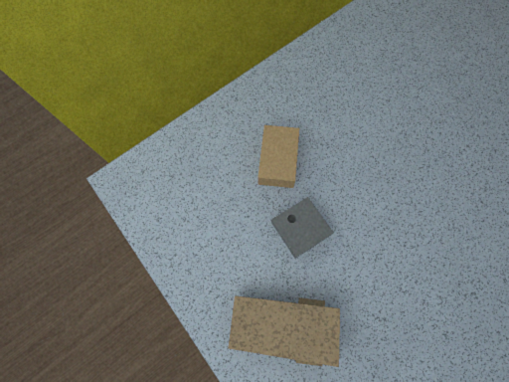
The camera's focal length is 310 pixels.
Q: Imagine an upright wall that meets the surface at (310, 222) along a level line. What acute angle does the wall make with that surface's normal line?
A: about 0°
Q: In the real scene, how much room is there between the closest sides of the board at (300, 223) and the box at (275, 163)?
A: about 26 mm
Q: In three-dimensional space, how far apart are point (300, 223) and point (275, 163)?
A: about 92 mm
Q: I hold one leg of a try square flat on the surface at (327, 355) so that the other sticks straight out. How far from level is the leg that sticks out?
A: about 78°
